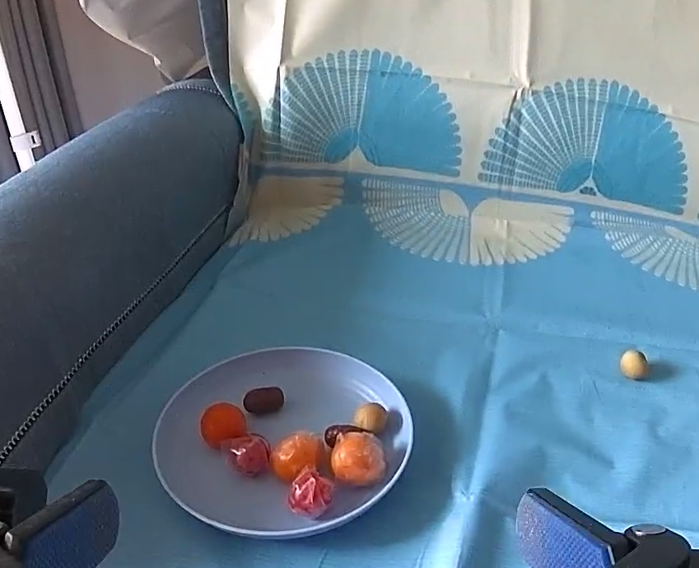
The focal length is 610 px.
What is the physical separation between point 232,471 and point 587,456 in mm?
269

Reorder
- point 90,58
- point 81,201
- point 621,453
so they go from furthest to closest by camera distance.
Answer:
point 90,58 → point 81,201 → point 621,453

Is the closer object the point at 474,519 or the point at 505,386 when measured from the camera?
the point at 474,519

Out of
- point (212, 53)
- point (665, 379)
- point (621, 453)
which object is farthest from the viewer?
point (212, 53)

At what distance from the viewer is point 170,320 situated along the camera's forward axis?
602 millimetres

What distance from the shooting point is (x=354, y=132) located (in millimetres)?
776

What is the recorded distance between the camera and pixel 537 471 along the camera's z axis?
0.424 metres

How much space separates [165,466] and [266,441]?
7.7 cm

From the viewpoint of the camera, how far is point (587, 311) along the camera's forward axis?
586 mm

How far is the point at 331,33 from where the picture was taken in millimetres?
739

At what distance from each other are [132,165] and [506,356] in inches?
16.78

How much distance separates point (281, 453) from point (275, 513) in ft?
0.140

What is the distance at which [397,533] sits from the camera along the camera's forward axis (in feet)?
1.275

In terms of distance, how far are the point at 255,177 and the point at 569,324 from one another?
1.470 ft

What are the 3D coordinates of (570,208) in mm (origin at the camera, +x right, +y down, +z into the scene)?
(278, -98, 740)

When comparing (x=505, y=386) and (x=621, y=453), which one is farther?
(x=505, y=386)

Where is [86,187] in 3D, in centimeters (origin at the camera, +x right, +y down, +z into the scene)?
(-25.6, -9.9, 56.3)

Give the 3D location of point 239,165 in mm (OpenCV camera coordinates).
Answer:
(-141, -156, 786)

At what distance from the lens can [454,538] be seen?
0.377m

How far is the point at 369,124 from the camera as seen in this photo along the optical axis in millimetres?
769

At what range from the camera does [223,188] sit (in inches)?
29.75

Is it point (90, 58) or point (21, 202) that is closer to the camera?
point (21, 202)

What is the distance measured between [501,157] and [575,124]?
0.104 meters
